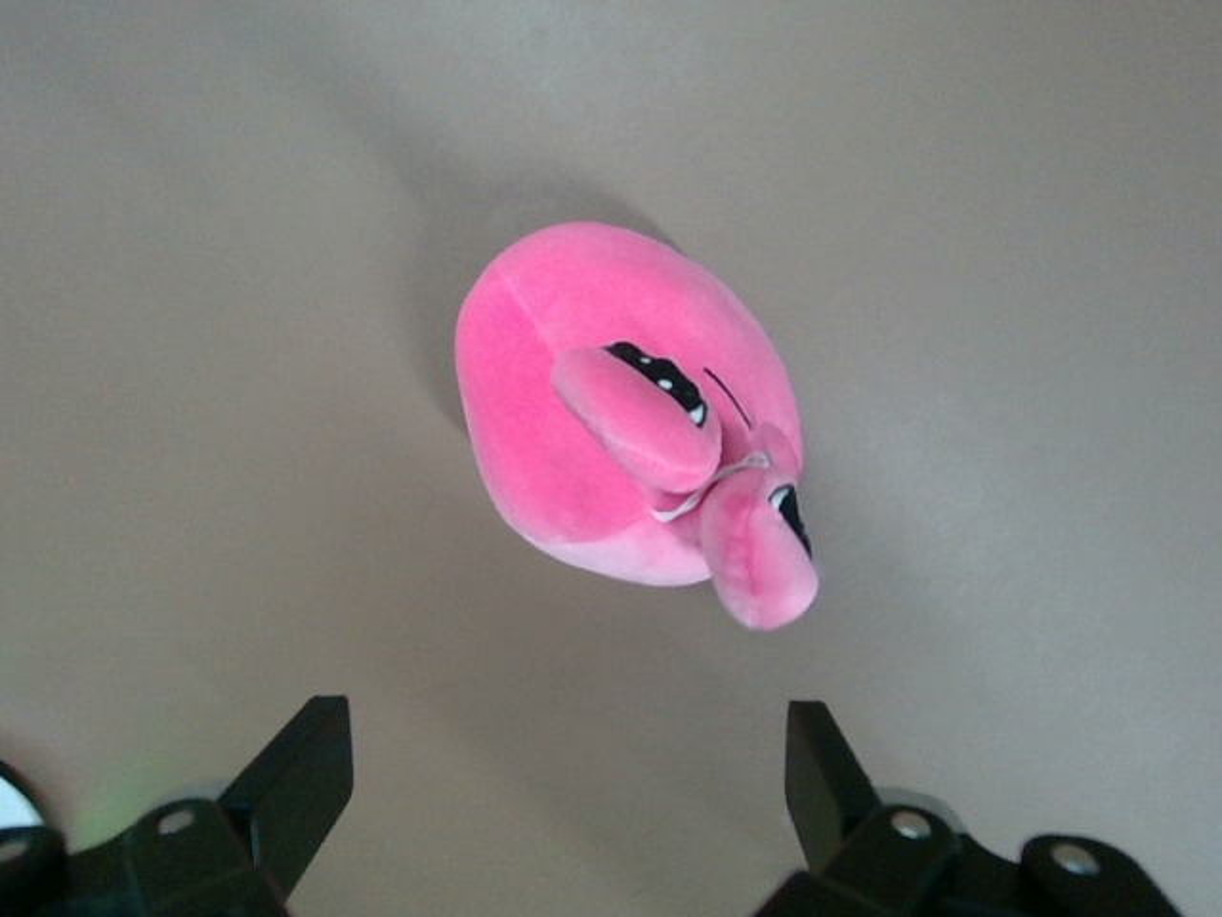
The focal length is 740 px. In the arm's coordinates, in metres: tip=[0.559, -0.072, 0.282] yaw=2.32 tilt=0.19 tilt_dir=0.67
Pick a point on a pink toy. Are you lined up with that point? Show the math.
Pink toy: at (587, 472)
Going straight down, the gripper lands at: (605, 439)
Error right in the picture ≈ -0.003 m
Error up in the picture ≈ 0.018 m (measured in the arm's xy plane; from this camera angle, the point appears below the landing spot)
Picture right, in the arm's axes = (cos(yaw), sin(yaw)) = (cos(2.32), sin(2.32)) = (-0.681, 0.732)
Picture up, in the arm's axes = (-sin(yaw), cos(yaw)) = (-0.732, -0.681)
Move = error right × picture right + error up × picture up = -0.003 × (-0.681, 0.732) + 0.018 × (-0.732, -0.681) = (-0.011, -0.014) m
Goal = tip + move = (0.559, -0.072) + (-0.011, -0.014) = (0.548, -0.086) m
Length of the move = √((-0.011)² + (-0.014)²) = 0.018 m
Lined up (within 0.02 m)? 0.018 < 0.02, so yes
